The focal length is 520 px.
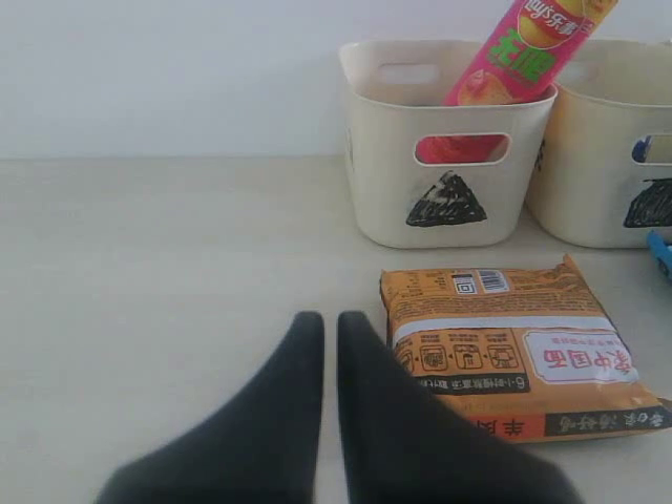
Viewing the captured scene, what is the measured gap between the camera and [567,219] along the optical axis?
1.596 ft

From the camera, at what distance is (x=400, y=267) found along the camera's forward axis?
18.37 inches

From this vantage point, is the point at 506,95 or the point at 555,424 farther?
the point at 506,95

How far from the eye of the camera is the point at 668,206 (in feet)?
1.510

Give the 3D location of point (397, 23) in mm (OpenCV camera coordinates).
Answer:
(73, -238, 602)

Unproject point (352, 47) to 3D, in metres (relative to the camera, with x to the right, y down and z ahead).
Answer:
(0.021, -0.206, 0.590)

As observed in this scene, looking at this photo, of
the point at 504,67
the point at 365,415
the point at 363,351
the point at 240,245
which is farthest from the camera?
the point at 240,245

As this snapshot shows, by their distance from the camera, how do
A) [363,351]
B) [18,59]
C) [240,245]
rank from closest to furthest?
1. [363,351]
2. [240,245]
3. [18,59]

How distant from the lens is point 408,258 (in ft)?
1.568

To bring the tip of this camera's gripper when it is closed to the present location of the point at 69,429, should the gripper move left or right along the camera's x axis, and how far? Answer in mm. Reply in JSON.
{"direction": "left", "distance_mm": 164}

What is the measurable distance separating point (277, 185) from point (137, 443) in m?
0.349

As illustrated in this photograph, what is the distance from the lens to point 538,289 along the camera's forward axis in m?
0.361

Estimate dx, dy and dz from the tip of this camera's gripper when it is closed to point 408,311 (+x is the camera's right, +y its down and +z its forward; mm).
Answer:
(49, 24, 233)

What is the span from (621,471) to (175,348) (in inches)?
11.65

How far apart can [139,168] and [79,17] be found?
0.177 meters

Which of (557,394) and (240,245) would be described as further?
(240,245)

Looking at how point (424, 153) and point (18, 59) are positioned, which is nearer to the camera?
point (424, 153)

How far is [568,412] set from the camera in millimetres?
297

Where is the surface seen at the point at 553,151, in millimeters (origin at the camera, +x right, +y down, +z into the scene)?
(199, -70, 470)

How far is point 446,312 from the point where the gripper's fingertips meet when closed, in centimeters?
24.1

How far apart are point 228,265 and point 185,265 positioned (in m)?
0.039

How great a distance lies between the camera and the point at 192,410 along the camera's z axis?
1.092 ft

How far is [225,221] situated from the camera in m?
0.536

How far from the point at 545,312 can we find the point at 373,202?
0.596ft

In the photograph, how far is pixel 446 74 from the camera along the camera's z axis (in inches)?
24.81

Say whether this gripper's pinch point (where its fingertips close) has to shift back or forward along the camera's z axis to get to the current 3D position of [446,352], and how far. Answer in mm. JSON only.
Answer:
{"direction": "forward", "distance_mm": 205}

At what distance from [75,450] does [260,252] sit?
22.4 cm
